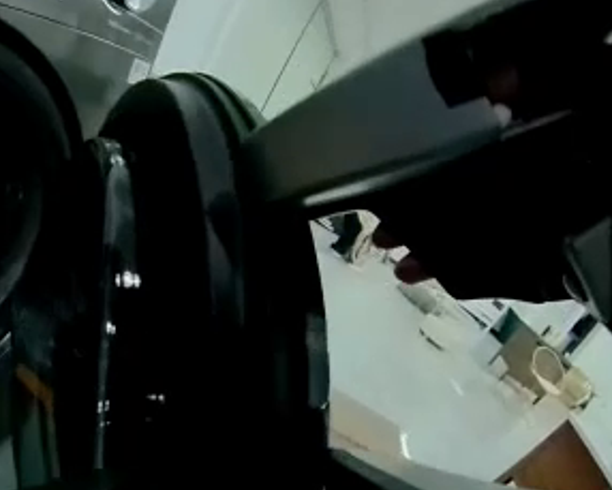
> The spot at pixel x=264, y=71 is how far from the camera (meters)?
2.798
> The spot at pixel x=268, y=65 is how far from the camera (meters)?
2.826
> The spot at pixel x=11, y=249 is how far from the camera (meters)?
0.344
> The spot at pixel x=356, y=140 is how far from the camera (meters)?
0.078
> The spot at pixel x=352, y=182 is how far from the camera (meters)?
0.080
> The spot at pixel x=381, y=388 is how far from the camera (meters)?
2.007
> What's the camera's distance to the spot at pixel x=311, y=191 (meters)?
0.085
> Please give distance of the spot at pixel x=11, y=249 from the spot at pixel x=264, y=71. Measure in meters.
2.915
